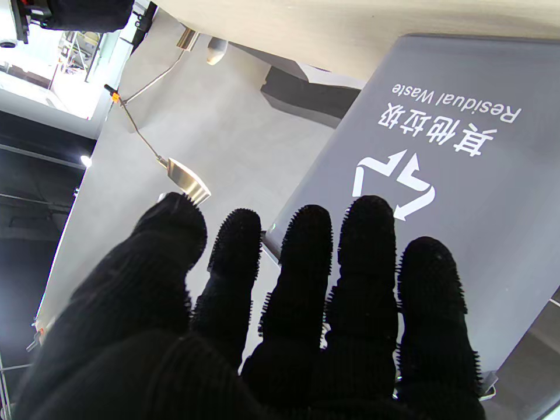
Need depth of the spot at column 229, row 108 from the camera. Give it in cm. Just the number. 83.2
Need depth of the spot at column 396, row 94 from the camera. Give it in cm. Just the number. 28.6
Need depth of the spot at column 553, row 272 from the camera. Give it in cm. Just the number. 24.5
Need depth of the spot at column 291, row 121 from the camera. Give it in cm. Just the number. 72.6
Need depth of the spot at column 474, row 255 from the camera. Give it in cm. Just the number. 21.0
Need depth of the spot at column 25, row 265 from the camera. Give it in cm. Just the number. 329.8
